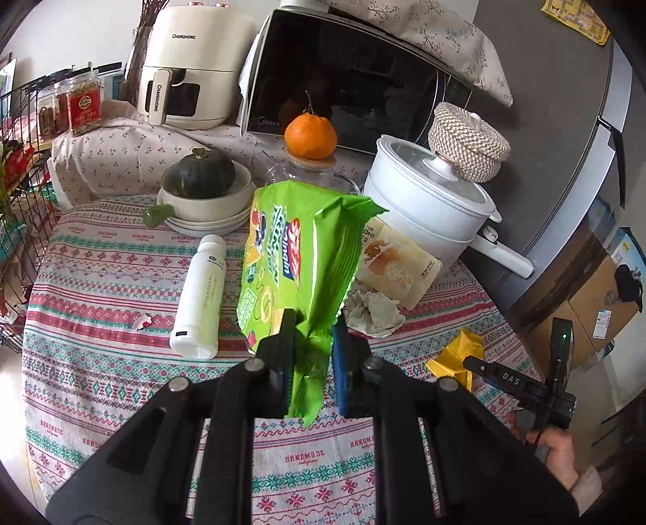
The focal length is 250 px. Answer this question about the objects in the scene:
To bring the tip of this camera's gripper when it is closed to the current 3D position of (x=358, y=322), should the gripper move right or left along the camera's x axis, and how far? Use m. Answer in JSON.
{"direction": "right", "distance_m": 0.059}

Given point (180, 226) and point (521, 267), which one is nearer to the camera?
point (180, 226)

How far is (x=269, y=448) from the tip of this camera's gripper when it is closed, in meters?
0.17

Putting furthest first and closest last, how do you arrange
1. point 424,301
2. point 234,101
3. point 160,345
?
point 234,101
point 424,301
point 160,345

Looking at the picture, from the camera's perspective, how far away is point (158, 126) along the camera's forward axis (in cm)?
38.0

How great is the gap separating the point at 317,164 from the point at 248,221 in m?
0.15

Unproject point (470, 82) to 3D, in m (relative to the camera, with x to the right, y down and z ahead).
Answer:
(0.332, -0.361, 0.346)

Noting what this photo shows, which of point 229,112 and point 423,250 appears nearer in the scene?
point 423,250

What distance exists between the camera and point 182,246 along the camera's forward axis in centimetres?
33.4

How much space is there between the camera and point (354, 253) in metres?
0.10

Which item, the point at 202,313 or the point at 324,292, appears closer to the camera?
the point at 324,292

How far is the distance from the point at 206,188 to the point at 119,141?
28.3cm

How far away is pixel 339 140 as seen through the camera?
0.45 meters

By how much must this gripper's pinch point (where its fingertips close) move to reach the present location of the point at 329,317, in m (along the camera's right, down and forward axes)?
(0.007, -0.009, -0.030)

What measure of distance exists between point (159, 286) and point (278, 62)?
385mm

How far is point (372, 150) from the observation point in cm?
47.7

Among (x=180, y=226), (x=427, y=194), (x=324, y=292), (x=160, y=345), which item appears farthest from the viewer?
(x=180, y=226)

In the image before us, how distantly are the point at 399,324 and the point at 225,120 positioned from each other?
1.790 ft

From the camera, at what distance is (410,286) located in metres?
0.34

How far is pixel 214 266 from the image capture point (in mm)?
276

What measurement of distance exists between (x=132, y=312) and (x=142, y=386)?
0.09 meters

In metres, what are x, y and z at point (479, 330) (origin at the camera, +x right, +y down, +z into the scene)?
(0.303, 0.138, 0.362)

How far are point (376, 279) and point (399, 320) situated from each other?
86mm

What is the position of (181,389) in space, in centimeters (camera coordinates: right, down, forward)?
(-4.0, 4.1, 6.0)

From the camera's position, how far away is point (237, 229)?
1.270 feet

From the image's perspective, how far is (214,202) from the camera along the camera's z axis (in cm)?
31.5

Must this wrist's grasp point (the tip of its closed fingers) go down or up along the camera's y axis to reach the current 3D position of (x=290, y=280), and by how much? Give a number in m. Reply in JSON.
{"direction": "up", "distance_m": 0.023}
